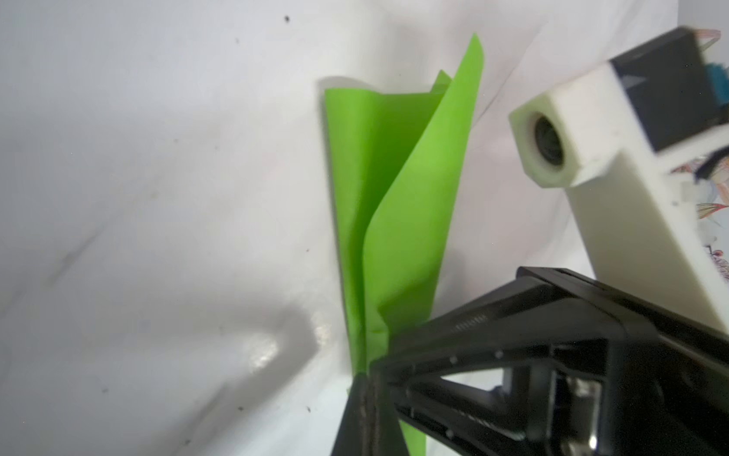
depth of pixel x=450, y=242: 5.8 in
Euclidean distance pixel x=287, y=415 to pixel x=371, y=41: 5.2 in
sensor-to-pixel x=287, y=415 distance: 4.1 in
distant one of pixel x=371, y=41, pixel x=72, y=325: Pixel x=371, y=41
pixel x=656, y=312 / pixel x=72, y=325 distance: 6.6 in
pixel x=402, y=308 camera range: 4.9 in
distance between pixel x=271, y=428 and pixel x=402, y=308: 2.4 in
